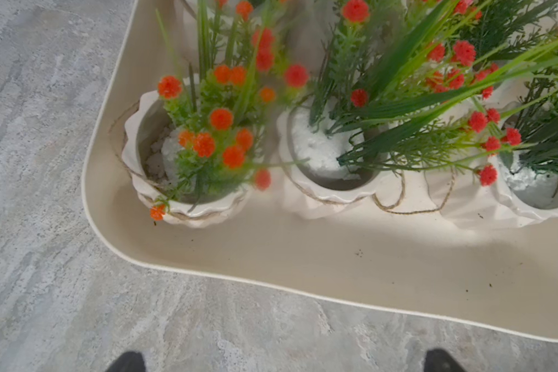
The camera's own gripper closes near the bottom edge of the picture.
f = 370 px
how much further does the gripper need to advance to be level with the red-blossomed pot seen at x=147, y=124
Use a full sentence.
Along the tool axis, the red-blossomed pot seen at x=147, y=124 sits beyond the tool tip by 14.8 centimeters.

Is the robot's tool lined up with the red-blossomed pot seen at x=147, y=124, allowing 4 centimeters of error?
no

